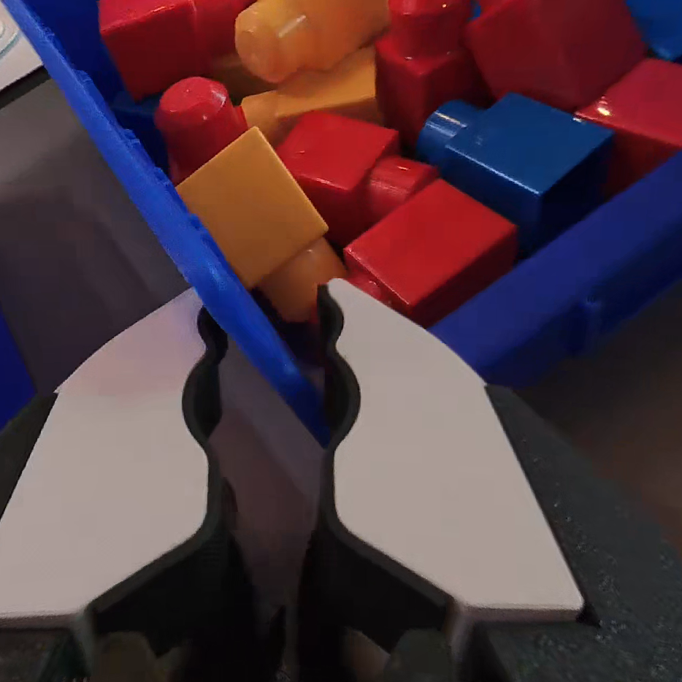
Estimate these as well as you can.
Compute the depth of the surface at (437, 614) in camera coordinates. I need it in mm.
About 66 mm from the camera.
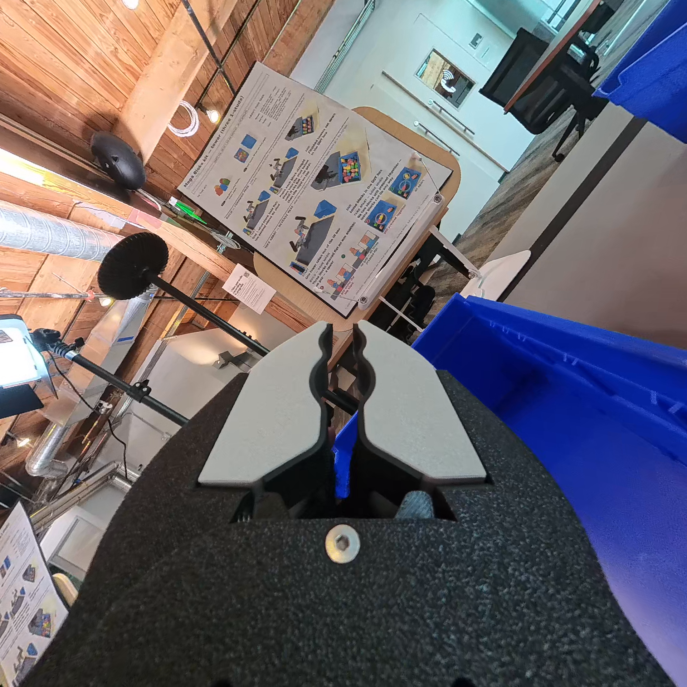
Compute the depth of the surface at (483, 496) in camera coordinates. I need it in mm.
About 60 mm from the camera.
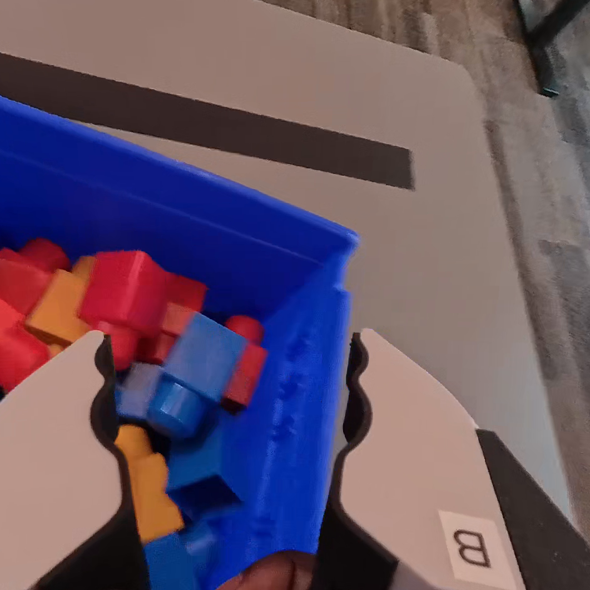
Compute the depth of the surface at (283, 381) in camera coordinates. I need it in mm.
About 232 mm from the camera.
